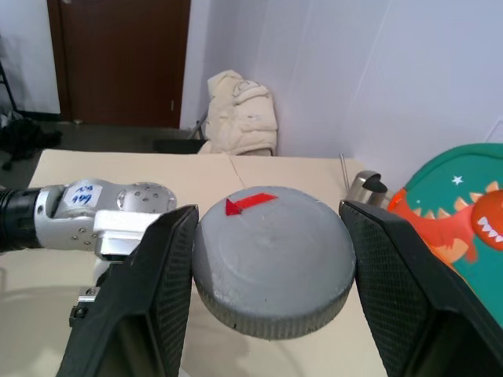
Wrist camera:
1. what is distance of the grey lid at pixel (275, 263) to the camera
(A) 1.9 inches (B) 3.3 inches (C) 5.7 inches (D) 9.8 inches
(B)
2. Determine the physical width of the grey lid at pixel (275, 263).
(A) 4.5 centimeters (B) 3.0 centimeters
(A)
